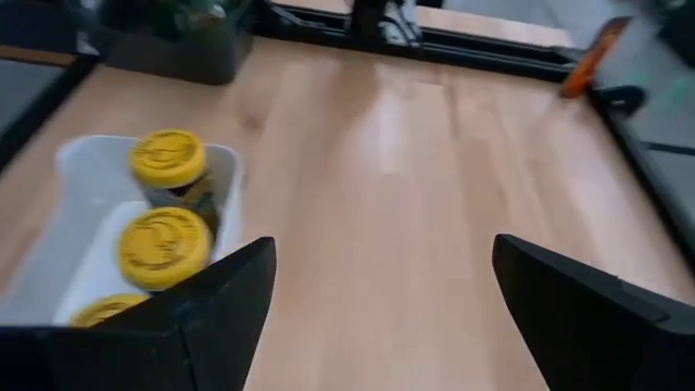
Query: If the gripper moves right in the camera's view, relative to the yellow cap at [165, 239] is it heading toward it or away from it?
(a) toward it (b) away from it
Result: (b)
Query: With a gradient filter shading the upper part of the frame, which of the yellow cap at [165, 239] or the yellow-capped spice jar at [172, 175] receives heavier shading?
(a) the yellow-capped spice jar (b) the yellow cap
Result: (a)
